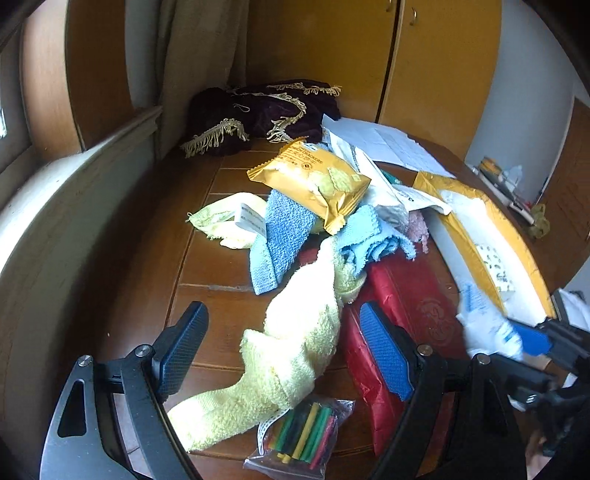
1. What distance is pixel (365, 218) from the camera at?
143 millimetres
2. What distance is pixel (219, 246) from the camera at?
201 millimetres
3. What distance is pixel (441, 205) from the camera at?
198 millimetres
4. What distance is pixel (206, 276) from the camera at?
177 millimetres
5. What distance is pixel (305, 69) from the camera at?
475 millimetres
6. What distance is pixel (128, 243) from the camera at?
193 millimetres
